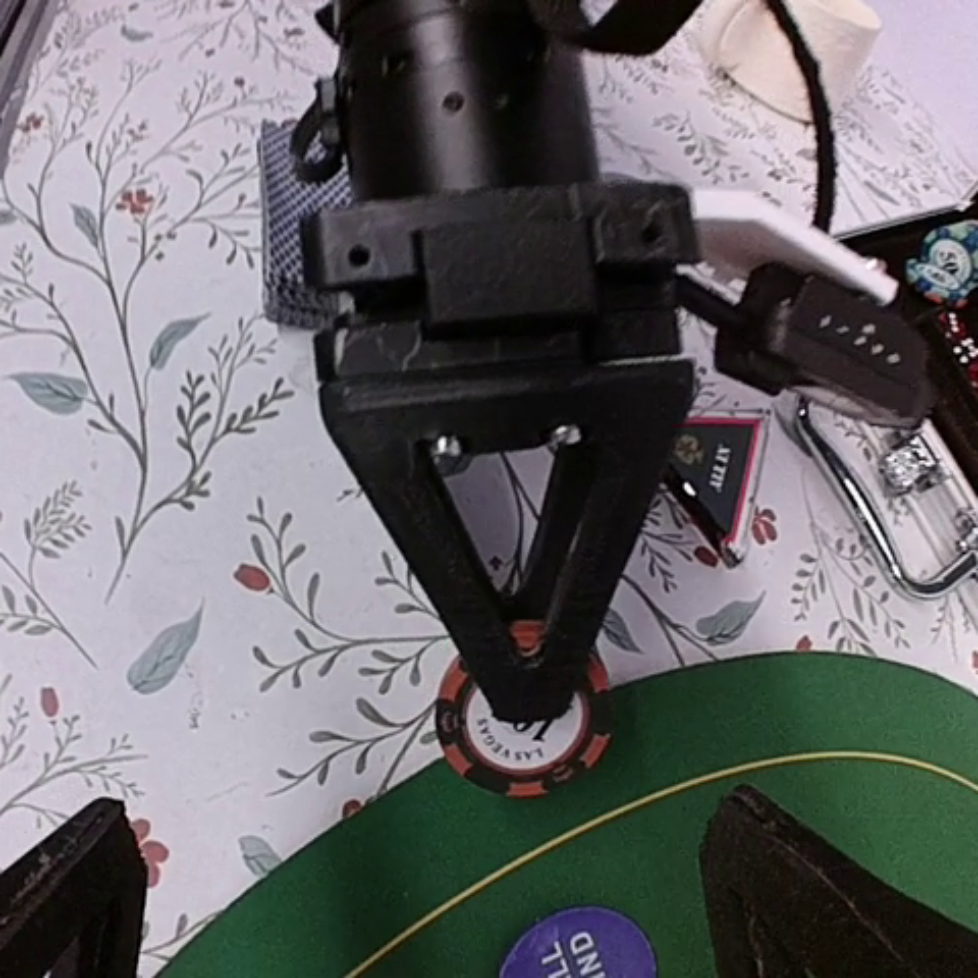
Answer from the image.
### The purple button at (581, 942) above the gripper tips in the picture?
no

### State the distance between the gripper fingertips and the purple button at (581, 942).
11 centimeters

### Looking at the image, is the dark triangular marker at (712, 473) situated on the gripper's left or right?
right

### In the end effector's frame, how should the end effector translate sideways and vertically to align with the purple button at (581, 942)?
4 centimeters right / 9 centimeters down

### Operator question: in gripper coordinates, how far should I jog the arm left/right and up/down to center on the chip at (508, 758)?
2 centimeters right / 3 centimeters down

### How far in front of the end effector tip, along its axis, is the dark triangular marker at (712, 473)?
15 centimeters

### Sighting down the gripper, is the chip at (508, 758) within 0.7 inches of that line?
no

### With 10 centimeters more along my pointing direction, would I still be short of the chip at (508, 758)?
no

